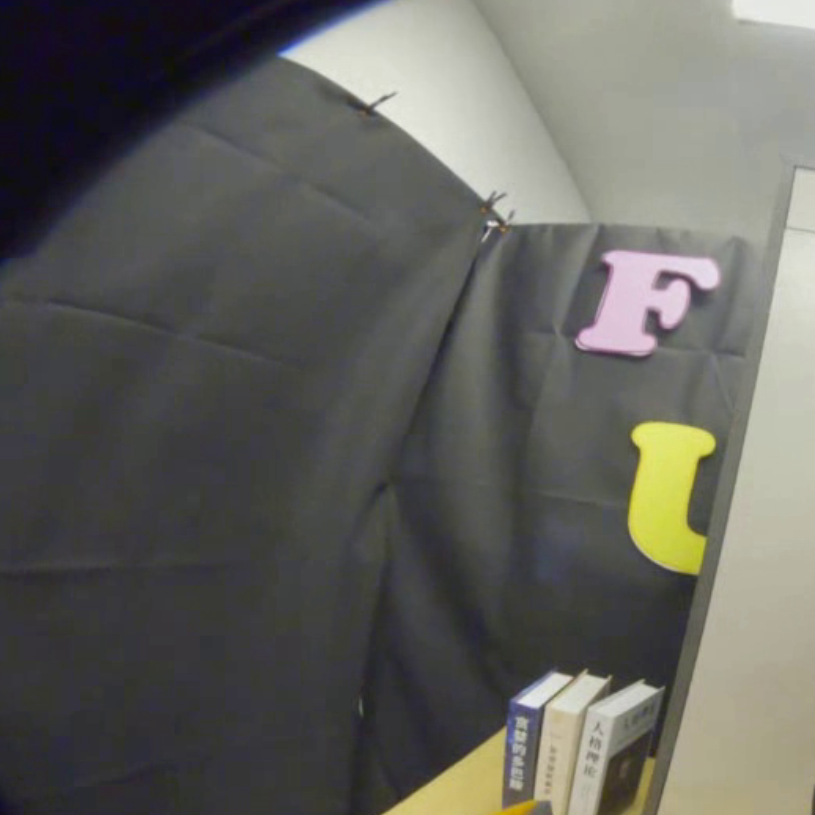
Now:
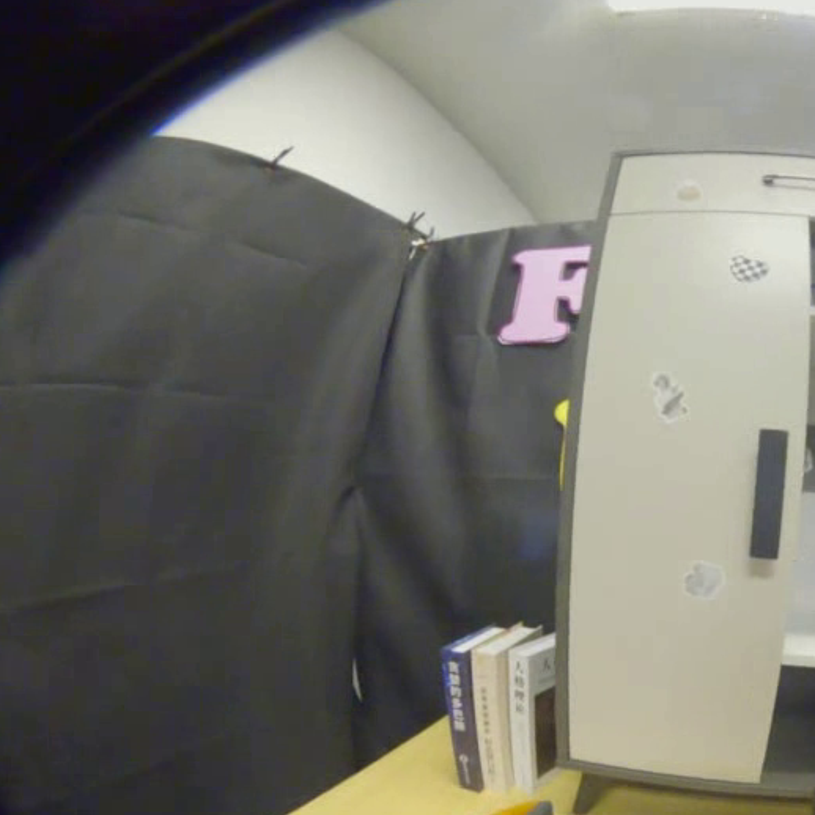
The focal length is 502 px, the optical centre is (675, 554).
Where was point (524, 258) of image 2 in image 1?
[615, 259]
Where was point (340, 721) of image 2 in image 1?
[343, 750]
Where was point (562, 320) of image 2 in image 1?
[649, 333]
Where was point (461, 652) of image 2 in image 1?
[533, 706]
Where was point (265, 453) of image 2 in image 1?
[296, 433]
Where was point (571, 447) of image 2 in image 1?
[719, 488]
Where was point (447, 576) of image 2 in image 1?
[484, 600]
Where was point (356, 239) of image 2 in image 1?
[433, 208]
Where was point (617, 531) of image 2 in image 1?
[767, 596]
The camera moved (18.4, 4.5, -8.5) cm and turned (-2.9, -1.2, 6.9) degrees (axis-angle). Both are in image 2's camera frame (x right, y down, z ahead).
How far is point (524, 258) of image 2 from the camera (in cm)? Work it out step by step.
Same point in image 1: (615, 259)
Lens distortion: too large to triangulate
Depth ~ 116.0 cm
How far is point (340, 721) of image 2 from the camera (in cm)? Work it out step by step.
Same point in image 1: (343, 750)
Lens distortion: too large to triangulate
Depth ~ 107.3 cm
